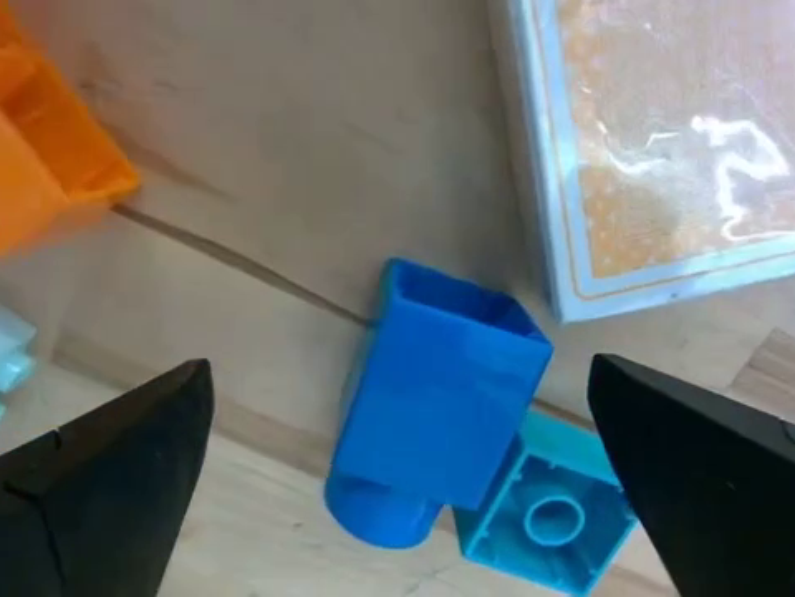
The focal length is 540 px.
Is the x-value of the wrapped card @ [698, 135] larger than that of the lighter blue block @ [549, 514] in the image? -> yes
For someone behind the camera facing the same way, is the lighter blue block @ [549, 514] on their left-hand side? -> no
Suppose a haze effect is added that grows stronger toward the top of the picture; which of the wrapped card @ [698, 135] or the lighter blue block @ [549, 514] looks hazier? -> the wrapped card
